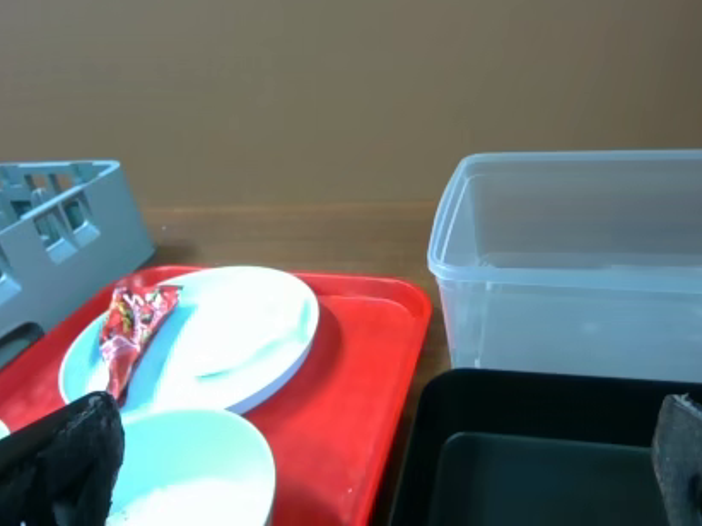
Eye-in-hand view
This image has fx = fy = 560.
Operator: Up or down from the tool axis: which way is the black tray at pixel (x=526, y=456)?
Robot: down
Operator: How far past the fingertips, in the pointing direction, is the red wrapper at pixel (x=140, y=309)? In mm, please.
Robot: ~298 millimetres
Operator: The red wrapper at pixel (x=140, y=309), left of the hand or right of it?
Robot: left
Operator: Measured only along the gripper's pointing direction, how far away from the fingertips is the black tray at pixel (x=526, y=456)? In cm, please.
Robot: ~15.1 centimetres
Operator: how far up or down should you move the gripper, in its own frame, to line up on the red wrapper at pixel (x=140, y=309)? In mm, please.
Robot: down by 180 millimetres
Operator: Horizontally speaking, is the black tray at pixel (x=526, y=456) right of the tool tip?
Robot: yes
